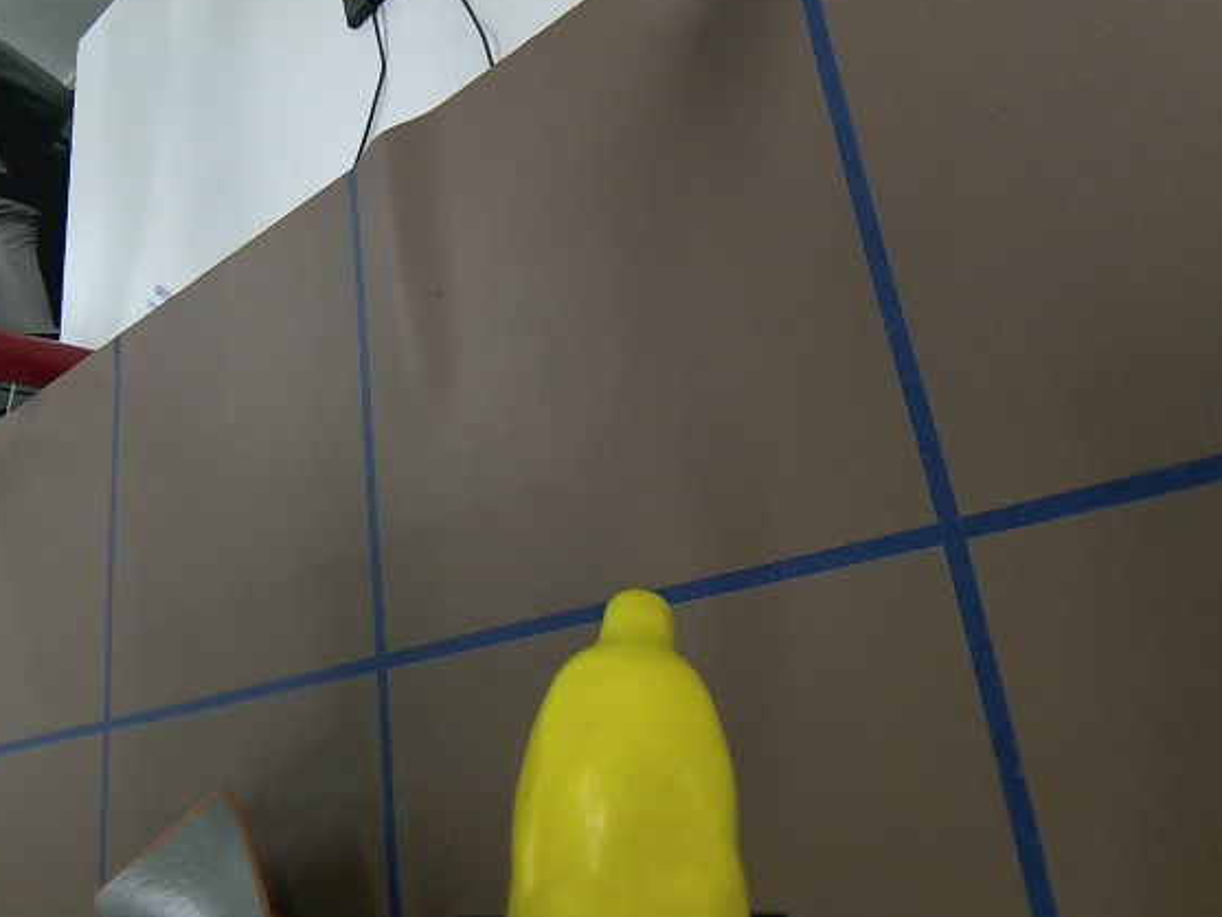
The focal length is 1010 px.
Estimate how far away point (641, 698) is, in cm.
16.2
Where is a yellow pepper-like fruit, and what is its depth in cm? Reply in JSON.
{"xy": [628, 863], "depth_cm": 14.1}
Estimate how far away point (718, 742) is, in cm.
16.0
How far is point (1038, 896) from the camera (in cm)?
40.6
